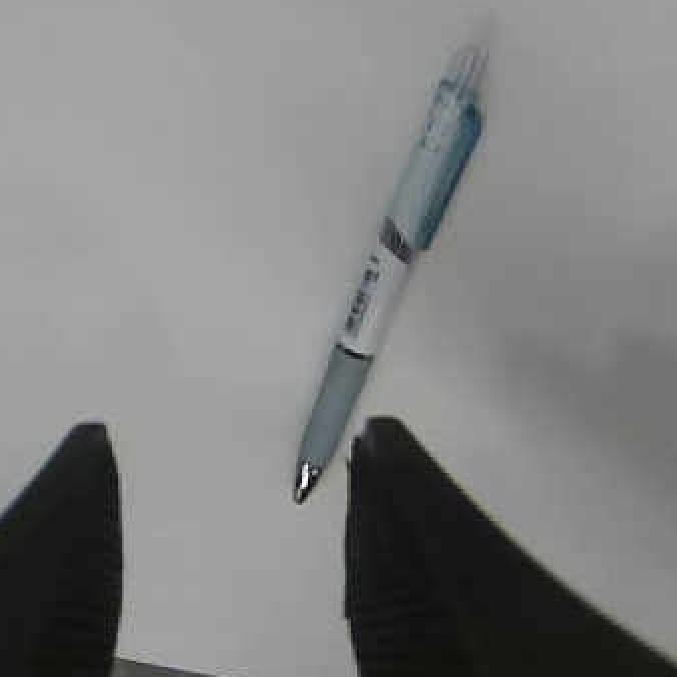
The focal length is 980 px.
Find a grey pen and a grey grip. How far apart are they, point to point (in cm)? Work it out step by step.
Grey pen: pixel (453, 125), depth: about 27.3 cm
Grey grip: pixel (345, 371), depth: about 29.5 cm
Offset across the image: about 7.6 cm
Depth offset = 29.5 - 27.3 = 2.2 cm
Distance = sqrt(offset across the image^2 + depth offset^2) = sqrt(7.6^2 + 2.2^2) = 7.9 cm
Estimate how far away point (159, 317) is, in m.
0.320
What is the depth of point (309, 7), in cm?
28.5
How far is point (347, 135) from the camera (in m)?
0.290
